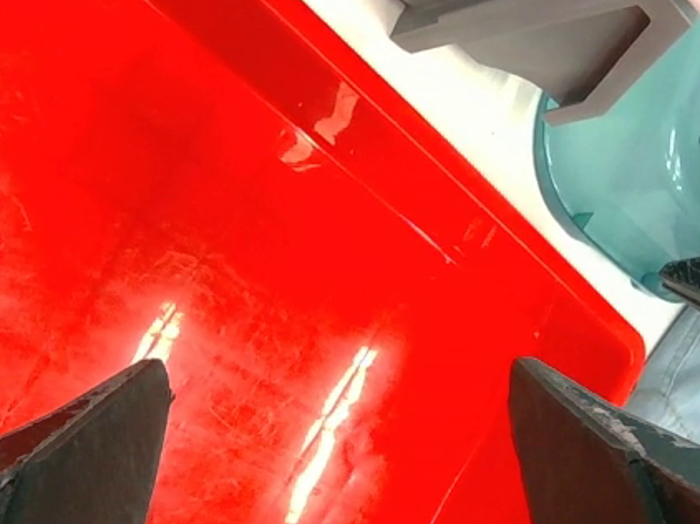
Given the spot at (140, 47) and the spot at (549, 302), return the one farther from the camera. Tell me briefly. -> I'd go with the spot at (549, 302).
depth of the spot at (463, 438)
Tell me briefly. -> The depth is 0.438 m.
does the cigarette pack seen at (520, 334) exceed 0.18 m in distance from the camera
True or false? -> I can't answer that: there isn't a cigarette pack in the photo.
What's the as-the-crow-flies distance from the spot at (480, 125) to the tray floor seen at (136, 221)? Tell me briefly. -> Straight line: 0.222 m.
